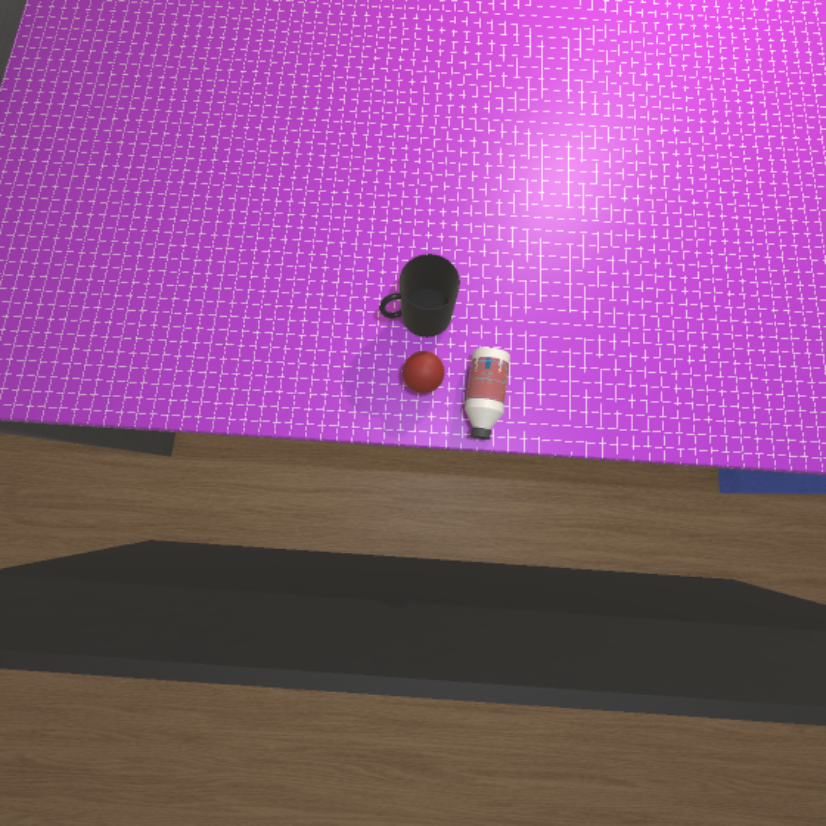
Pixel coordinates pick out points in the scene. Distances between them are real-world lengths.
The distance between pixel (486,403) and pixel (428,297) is 21.9 centimeters.
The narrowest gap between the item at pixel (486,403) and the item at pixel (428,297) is 6.4 centimeters.
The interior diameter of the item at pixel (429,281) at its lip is 8.5 centimeters.
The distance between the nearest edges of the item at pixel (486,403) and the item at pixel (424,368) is 3.9 centimeters.
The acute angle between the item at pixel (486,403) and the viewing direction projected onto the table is 7°.
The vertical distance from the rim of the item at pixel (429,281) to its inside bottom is 10.1 centimeters.
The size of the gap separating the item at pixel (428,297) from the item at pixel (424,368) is 3.8 centimeters.
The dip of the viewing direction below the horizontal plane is 79°.
